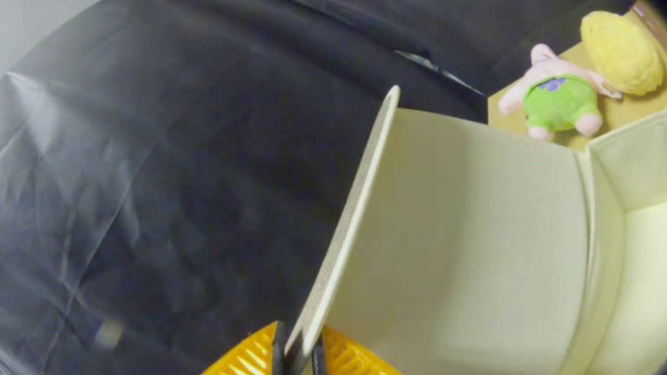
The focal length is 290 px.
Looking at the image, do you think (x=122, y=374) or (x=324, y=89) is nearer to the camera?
(x=122, y=374)

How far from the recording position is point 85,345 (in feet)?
1.035

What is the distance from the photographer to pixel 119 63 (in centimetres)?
51.8

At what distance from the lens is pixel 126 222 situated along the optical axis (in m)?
0.428

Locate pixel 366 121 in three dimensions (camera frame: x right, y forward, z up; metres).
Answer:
(0.072, 0.616, 0.163)

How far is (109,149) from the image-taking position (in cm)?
45.7

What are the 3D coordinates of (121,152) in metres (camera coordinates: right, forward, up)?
(-0.410, 0.463, 0.088)

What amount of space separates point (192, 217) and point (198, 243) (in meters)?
0.053

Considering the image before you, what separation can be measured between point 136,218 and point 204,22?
60.1cm

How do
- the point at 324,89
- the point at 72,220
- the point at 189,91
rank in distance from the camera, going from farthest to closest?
the point at 324,89 > the point at 189,91 > the point at 72,220

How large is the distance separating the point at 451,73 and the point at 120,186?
35.78 inches

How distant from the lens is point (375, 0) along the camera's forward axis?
25.62 inches

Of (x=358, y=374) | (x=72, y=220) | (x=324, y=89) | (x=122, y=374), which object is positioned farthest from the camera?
(x=324, y=89)

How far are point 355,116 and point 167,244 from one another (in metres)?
0.470

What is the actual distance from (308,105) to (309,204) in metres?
0.244

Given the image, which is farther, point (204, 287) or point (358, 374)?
point (204, 287)

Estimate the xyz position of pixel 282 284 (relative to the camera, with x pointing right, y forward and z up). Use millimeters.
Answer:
(-84, 470, -189)

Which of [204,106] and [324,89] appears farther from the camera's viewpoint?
[324,89]

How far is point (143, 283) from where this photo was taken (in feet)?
1.313

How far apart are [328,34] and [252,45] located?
0.205 m

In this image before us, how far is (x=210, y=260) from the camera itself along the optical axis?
1.482ft

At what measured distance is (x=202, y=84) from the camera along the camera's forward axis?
55.2 centimetres

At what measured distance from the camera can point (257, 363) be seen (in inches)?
3.62
